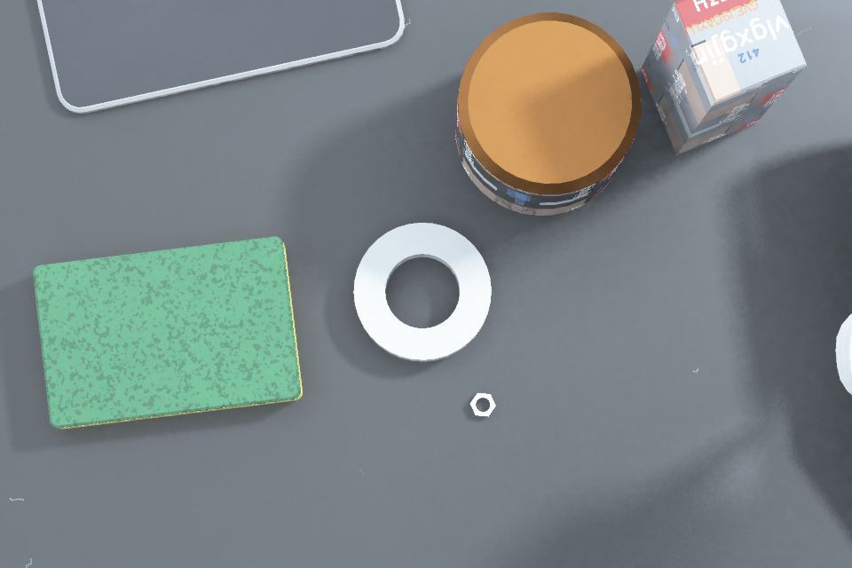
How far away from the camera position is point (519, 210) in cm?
143.6

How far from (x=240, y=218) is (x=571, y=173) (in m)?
0.177

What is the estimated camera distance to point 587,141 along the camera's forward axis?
4.409ft

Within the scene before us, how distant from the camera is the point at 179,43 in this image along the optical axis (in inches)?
57.05

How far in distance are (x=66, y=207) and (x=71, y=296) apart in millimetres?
48

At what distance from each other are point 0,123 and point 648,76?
11.10 inches

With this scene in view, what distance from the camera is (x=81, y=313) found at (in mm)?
1425

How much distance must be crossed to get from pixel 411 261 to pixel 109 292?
0.432 ft

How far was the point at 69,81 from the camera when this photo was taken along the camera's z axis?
144.8 centimetres

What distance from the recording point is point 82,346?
4.671ft

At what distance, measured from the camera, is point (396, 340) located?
4.691ft

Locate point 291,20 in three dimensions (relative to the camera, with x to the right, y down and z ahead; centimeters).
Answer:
(-5.8, -11.4, 145.0)

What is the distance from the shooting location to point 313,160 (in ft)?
4.770

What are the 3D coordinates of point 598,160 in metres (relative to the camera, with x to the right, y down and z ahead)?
(0.069, -0.050, 1.343)
